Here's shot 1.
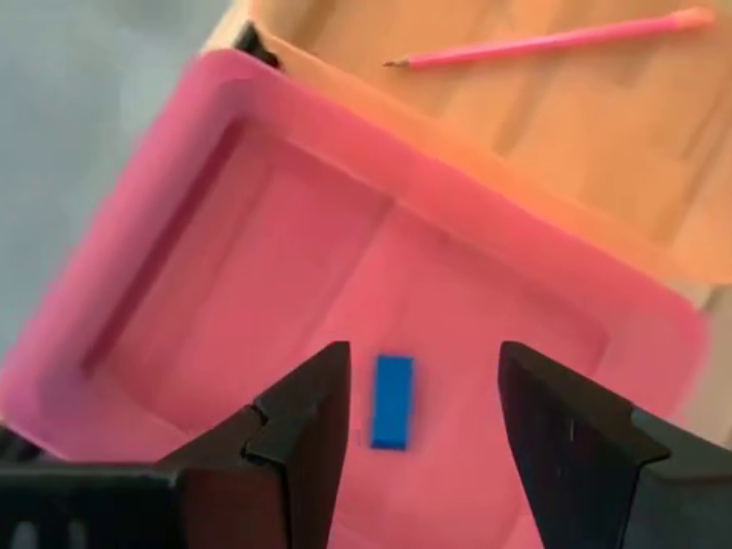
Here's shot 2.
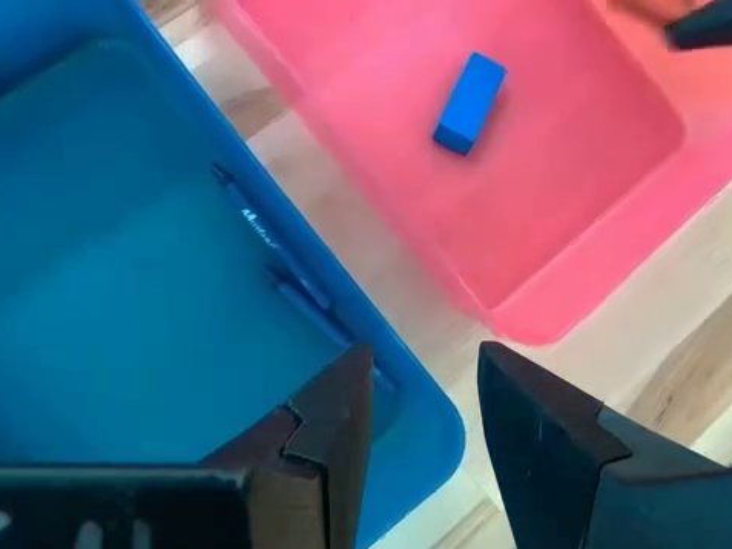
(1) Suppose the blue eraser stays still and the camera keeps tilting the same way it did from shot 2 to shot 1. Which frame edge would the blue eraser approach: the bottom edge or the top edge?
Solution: the bottom edge
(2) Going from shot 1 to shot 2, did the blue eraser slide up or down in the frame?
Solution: up
